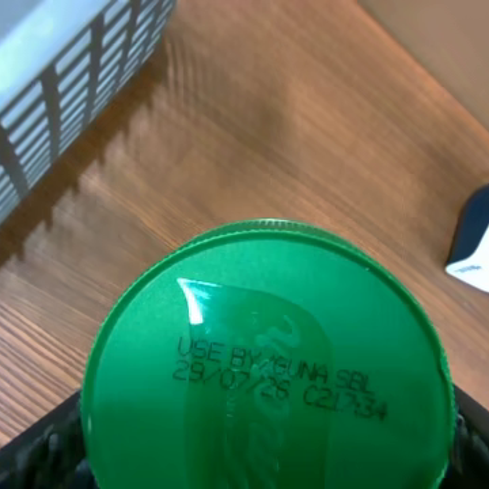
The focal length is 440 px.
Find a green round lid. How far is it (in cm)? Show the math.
Location: (268, 381)
Edges: (89, 355), (443, 353)
Span in pixels = sqrt((443 - 89)^2 + (355 - 353)^2) = 354 px
Actual span ≈ 6.1 cm
Distance from the camera = focal length * actual span / span in pixels = 440 * 6.1 / 354 = 7.6 cm
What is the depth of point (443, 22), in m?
0.497
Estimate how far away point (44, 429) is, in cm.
7.0
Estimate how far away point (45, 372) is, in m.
0.376
